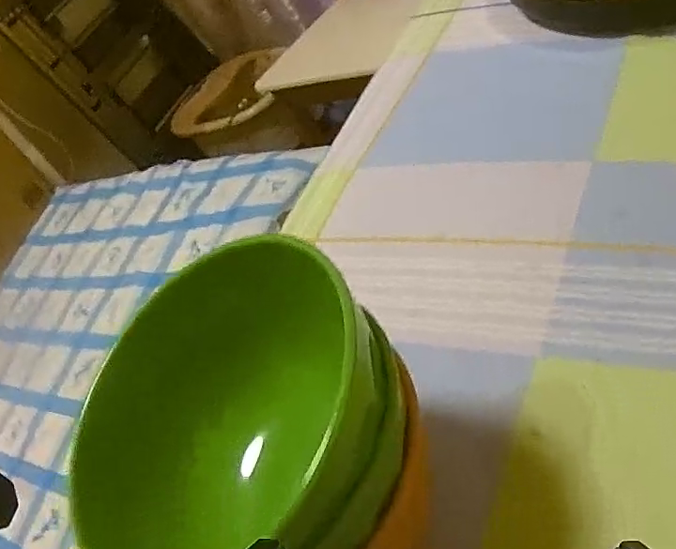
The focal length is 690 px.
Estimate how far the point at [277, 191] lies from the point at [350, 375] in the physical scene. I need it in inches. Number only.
34.2
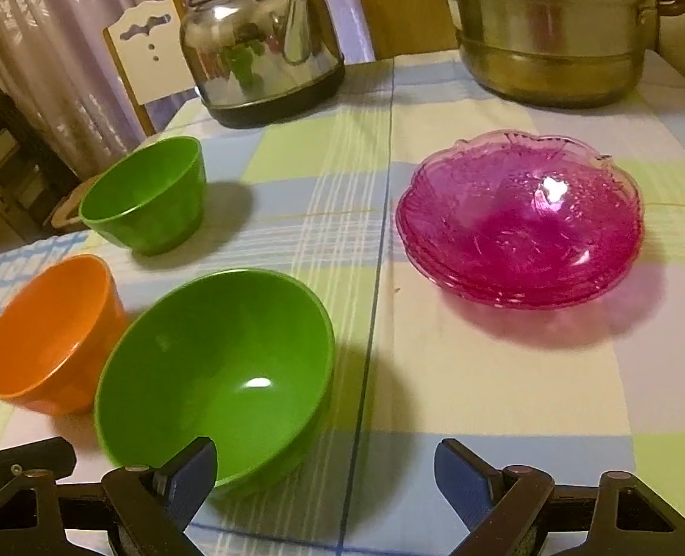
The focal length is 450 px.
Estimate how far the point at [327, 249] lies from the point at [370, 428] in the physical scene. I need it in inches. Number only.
7.1
